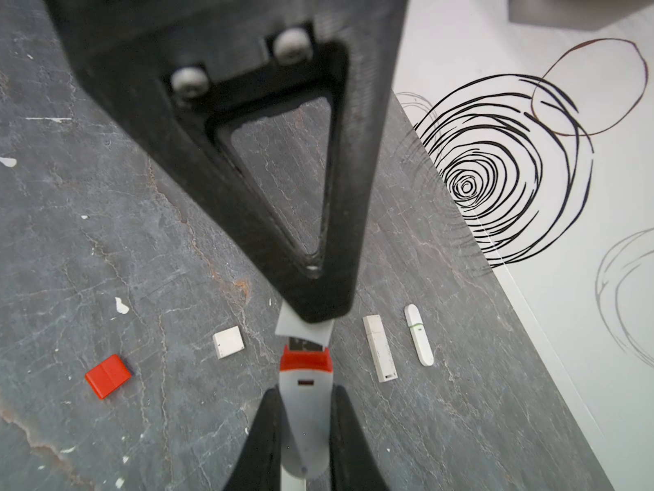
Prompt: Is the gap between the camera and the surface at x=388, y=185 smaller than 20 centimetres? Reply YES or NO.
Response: NO

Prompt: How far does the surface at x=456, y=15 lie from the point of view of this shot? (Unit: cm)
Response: ~53.5 centimetres

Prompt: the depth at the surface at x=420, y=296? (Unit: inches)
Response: ~13.6 inches

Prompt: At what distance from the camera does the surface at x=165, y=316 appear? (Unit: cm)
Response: ~17.9 centimetres

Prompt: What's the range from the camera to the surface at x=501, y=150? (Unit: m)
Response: ~0.505 metres

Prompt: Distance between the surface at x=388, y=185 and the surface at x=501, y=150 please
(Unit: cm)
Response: ~23.9 centimetres

